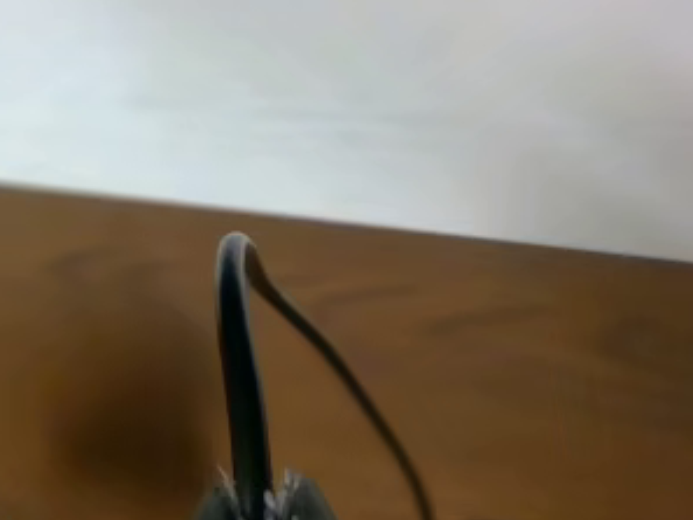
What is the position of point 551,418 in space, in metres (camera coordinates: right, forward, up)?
(0.158, 0.617, -0.125)

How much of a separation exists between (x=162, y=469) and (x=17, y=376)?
18.9 centimetres

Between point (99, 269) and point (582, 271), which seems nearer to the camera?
point (582, 271)

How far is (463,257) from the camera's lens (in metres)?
0.722

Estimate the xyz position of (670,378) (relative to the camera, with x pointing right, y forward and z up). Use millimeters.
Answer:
(250, 627, -94)

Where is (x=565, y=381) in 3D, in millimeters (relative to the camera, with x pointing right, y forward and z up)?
(173, 635, -98)

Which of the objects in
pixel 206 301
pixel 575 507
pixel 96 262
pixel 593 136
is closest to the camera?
pixel 575 507

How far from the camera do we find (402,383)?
65.0 cm

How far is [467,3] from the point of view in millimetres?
545

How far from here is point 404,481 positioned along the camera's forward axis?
0.597 m

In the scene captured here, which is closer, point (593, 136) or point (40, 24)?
point (593, 136)

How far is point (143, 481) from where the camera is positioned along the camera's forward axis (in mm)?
616

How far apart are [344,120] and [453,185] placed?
114mm

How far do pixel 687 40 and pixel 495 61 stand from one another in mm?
122

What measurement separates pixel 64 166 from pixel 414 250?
0.396 m

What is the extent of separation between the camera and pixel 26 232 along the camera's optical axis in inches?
32.02

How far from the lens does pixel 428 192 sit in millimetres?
705

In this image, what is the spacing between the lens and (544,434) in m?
0.610

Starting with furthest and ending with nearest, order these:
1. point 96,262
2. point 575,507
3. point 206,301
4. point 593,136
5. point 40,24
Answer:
point 96,262, point 206,301, point 40,24, point 593,136, point 575,507

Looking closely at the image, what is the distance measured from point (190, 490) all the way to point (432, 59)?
392 millimetres

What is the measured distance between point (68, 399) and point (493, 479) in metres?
0.379

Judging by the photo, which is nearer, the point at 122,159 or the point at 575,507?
the point at 575,507

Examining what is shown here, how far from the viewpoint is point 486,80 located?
59.1 cm
